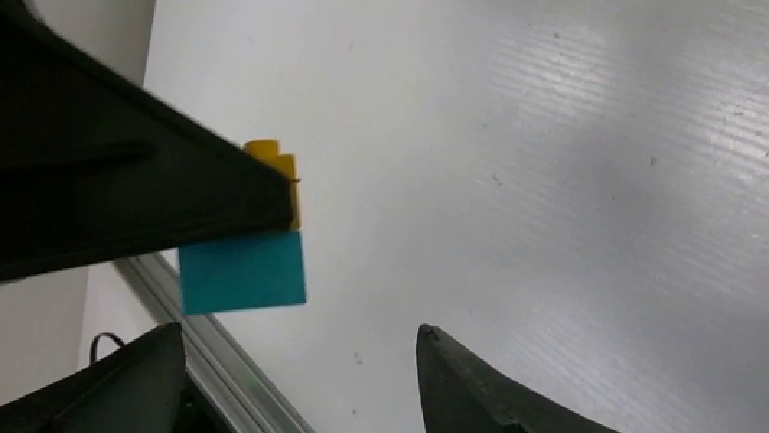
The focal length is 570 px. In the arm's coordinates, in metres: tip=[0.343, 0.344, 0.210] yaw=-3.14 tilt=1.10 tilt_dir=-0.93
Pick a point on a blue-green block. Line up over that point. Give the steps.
Blue-green block: pixel (251, 272)
Going straight down, the gripper lands at: (601, 287)
Gap right in the image ≈ -0.004 m
Gap up in the image ≈ 0.017 m
Image right, in the arm's axes = (cos(yaw), sin(yaw)) = (cos(-3.14), sin(-3.14)) = (-1.000, -0.002)
Image up, in the arm's axes = (-sin(yaw), cos(yaw)) = (0.002, -1.000)
Move = gap right × image right + gap up × image up = -0.004 × (-1.000, -0.002) + 0.017 × (0.002, -1.000) = (0.004, -0.017) m
Goal = tip + move = (0.343, 0.344) + (0.004, -0.017) = (0.347, 0.327) m
Length of the move = √(0.004² + (-0.017)²) = 0.017 m
Lined up before the move (within 0.02 m)? 0.017 < 0.02, so yes
